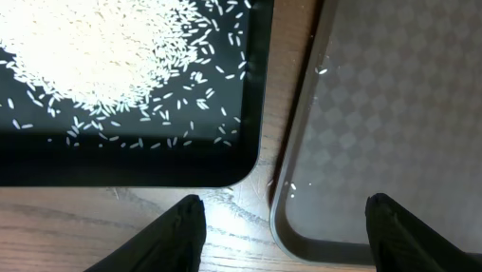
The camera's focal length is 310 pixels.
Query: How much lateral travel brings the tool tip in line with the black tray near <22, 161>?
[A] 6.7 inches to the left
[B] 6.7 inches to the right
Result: A
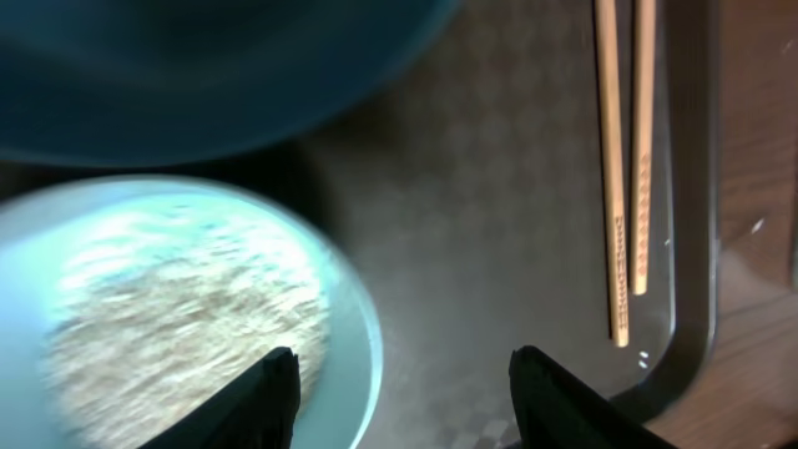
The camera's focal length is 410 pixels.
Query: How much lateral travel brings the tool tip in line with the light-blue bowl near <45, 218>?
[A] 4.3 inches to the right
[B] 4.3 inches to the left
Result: B
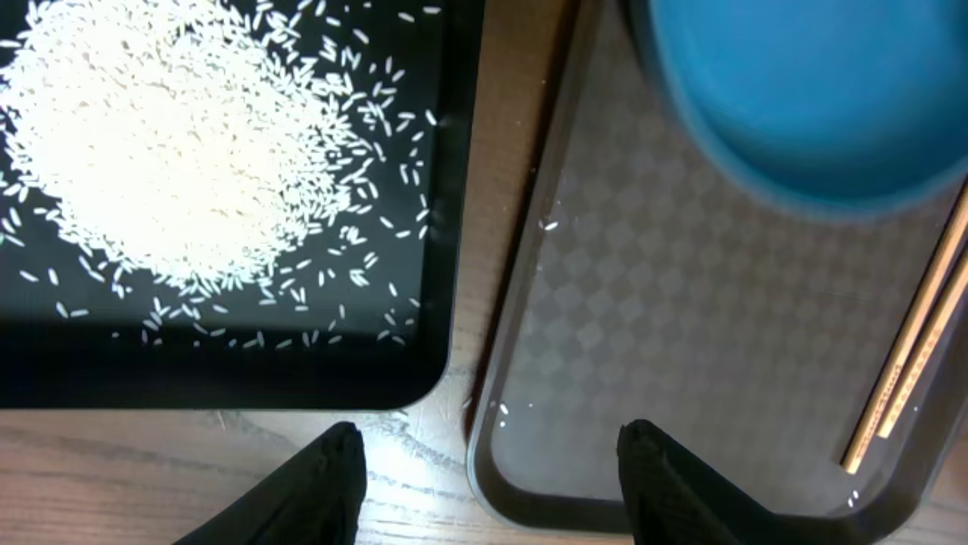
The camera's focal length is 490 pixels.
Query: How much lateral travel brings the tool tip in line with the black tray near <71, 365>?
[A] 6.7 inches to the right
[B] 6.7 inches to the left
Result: B
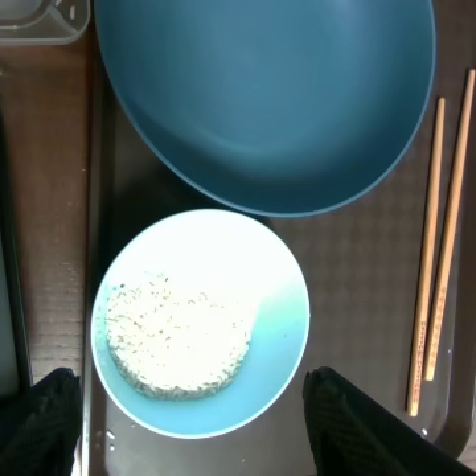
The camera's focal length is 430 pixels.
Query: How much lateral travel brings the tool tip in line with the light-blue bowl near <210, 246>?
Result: 0.5 inches to the right
